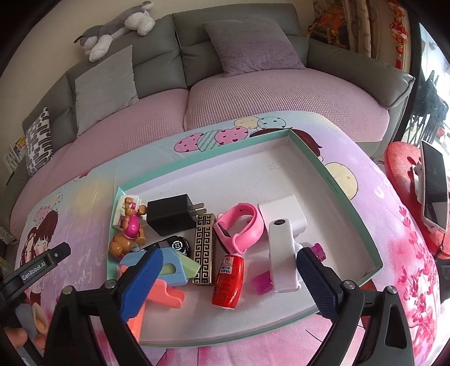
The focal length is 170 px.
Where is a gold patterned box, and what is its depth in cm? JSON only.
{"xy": [204, 249], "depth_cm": 17.3}
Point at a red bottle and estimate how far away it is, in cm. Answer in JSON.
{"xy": [228, 281], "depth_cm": 14.5}
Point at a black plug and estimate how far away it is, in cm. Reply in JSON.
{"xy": [171, 214], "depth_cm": 17.9}
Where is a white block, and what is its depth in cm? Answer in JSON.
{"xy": [284, 211], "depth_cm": 16.7}
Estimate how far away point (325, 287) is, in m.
0.066
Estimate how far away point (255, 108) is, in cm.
40.3
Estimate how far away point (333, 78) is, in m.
0.508
